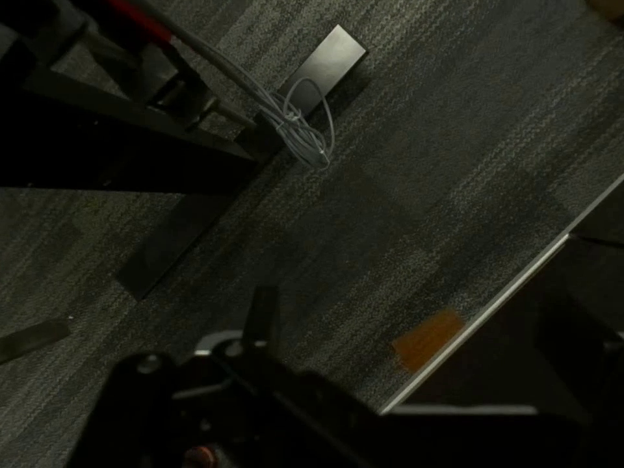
Can you see whether the point at (x=385, y=80) or the point at (x=35, y=314) is farther from the camera?
The point at (x=35, y=314).
Out of the point at (x=571, y=167) and the point at (x=107, y=243), which one is the farther away?
The point at (x=107, y=243).
Judging from the image, how far is the carpet located at (x=453, y=130) from the point at (x=571, y=167), in mm?
209 millimetres.
distance from the point at (x=404, y=251) to the point at (x=145, y=301), in mm?
521 millimetres.
